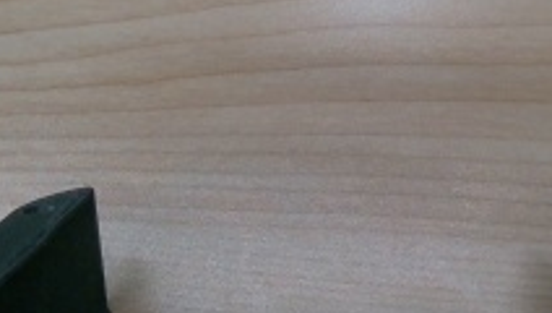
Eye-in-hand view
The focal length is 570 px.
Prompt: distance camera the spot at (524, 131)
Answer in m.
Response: 0.116 m

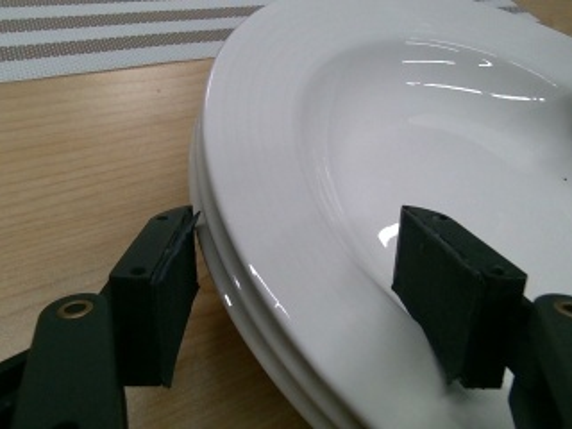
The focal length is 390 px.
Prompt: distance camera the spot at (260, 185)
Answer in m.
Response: 0.089 m

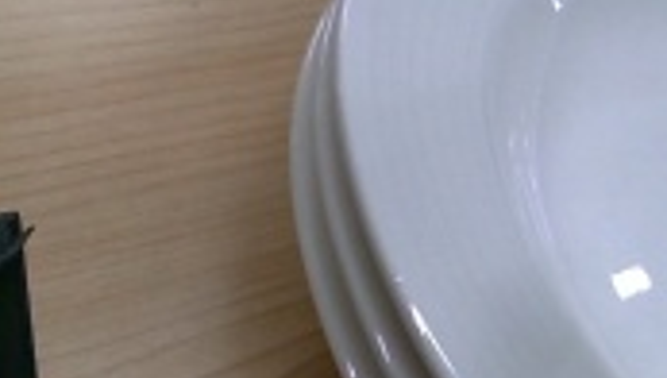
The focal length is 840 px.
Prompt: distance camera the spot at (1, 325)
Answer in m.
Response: 0.082 m

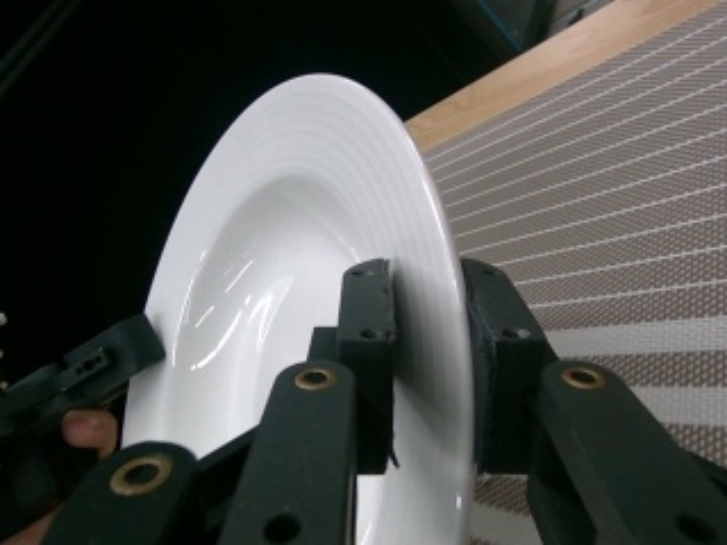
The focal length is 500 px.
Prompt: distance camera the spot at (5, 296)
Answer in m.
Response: 1.048 m

